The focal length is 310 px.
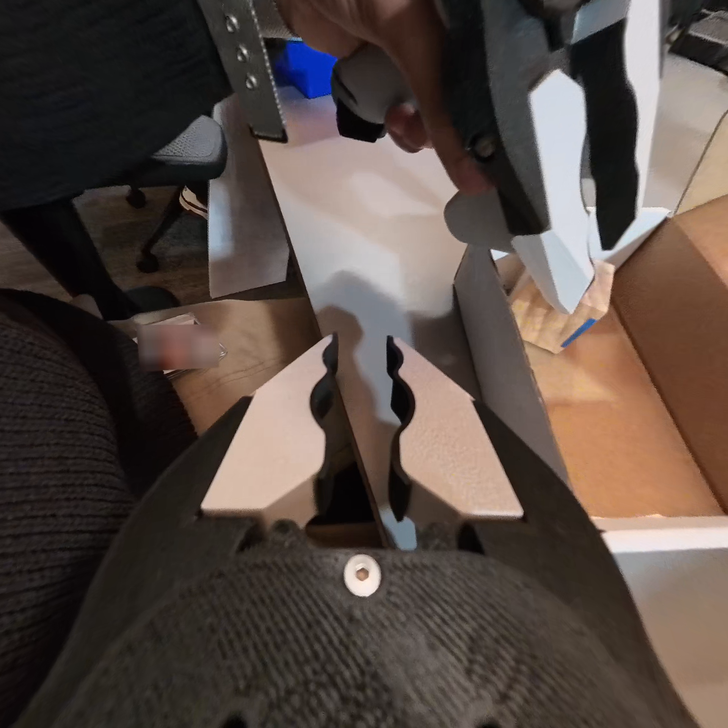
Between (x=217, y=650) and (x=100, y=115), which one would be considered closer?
(x=217, y=650)

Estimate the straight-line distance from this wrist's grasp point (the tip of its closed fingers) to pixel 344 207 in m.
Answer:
0.139

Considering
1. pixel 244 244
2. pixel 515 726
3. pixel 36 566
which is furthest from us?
pixel 244 244

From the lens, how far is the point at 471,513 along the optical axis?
63 millimetres

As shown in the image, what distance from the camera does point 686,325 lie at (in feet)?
0.515

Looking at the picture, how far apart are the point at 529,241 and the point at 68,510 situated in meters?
0.212

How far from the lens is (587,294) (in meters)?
0.150

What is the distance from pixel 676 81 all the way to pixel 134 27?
57.1 centimetres

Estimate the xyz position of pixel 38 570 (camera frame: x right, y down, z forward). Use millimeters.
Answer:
(-120, 76, 113)

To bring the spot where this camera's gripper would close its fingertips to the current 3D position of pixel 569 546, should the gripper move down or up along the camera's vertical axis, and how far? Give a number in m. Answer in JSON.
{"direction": "down", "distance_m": 0.049}

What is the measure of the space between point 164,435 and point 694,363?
30.1cm

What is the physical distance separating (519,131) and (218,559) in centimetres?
12.5

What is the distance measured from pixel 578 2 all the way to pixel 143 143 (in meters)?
0.172

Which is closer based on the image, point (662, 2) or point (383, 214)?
point (662, 2)

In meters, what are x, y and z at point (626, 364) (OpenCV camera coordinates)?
(0.156, 0.001, 0.182)

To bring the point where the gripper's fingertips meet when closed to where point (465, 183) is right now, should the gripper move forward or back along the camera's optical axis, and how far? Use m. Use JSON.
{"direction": "back", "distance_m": 0.036}

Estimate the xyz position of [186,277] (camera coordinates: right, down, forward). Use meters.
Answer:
(-0.648, -0.316, 1.117)

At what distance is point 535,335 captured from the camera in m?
0.178

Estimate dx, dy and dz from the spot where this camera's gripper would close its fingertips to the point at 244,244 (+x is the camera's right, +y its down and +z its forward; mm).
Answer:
(-284, -269, 573)

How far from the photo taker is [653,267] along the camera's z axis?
0.166 meters

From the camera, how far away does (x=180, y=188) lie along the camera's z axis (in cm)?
103.5

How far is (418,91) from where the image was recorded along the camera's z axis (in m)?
0.100

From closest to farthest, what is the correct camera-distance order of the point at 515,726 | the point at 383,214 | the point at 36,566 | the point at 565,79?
the point at 515,726 → the point at 565,79 → the point at 36,566 → the point at 383,214

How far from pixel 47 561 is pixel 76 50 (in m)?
0.188

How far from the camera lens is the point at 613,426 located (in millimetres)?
164

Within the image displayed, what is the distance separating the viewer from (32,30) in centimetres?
10.2

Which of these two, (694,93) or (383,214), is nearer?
(383,214)
